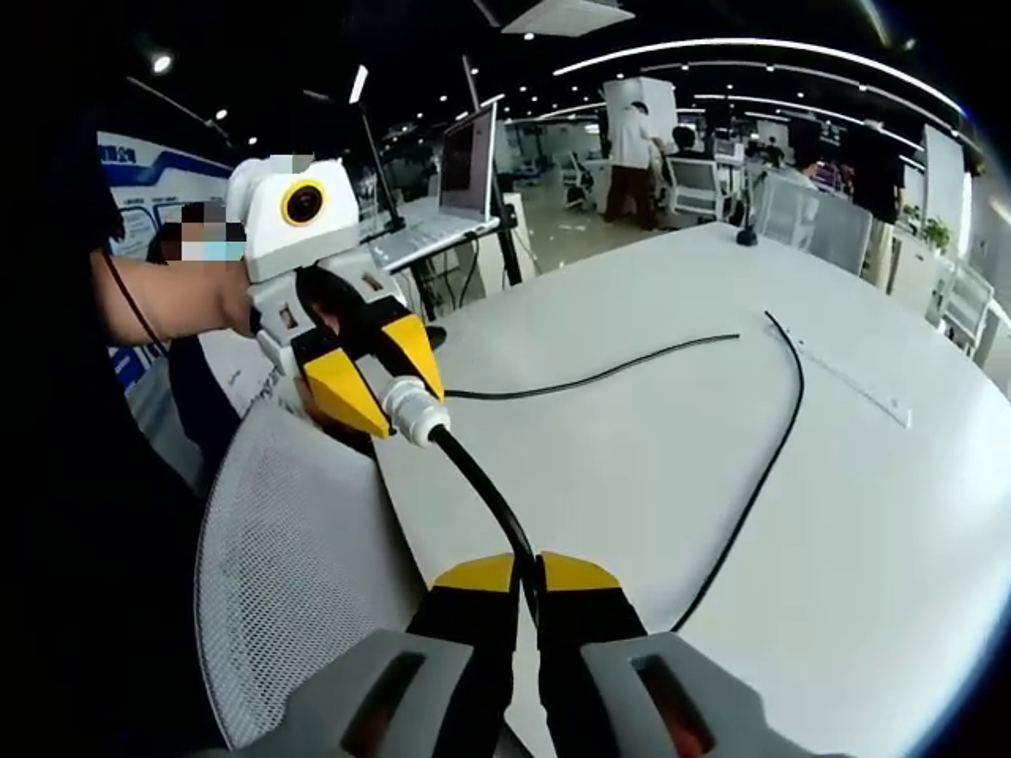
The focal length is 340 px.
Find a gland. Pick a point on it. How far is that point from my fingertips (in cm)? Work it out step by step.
Where the fingertips would meet: pixel (528, 547), depth ≈ 12.5 cm
Gland: pixel (414, 414), depth ≈ 12.5 cm
Ahead = object depth − fingertip depth = 12.5 − 12.5 = 0.0 cm
Right of the fingertips ≈ -4.4 cm
Down from the fingertips ≈ -5.4 cm
Total distance = √(ahead² + right² + down²) = √(0.0² + (-4.4)² + (-5.4)²) = 7.0 cm
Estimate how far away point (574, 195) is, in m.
3.899
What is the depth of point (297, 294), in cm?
15.7
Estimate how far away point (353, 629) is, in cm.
19.3
